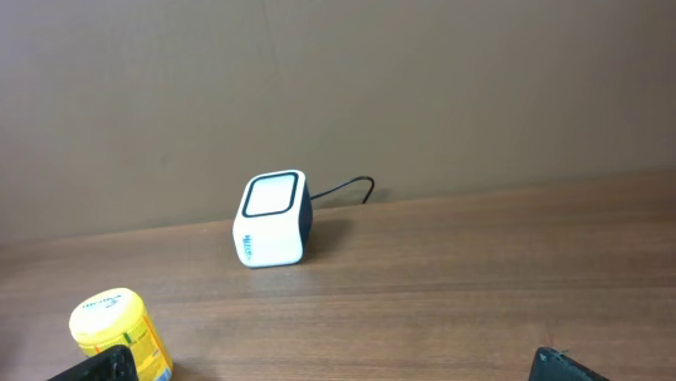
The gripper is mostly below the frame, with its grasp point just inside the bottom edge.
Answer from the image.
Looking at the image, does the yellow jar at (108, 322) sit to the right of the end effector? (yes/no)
No
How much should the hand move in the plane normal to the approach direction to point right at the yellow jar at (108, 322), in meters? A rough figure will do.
In the tool frame, pointing the fingers straight at the yellow jar at (108, 322) calls for a shift of 0.18 meters to the left and 0.14 meters down.
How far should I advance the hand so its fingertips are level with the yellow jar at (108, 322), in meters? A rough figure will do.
I'd say 0.19 meters.
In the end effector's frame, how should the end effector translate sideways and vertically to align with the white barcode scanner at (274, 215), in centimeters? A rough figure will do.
You'd move 8 centimeters to the left and 14 centimeters down.
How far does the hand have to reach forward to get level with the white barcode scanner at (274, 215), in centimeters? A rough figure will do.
40 centimeters in the pointing direction.
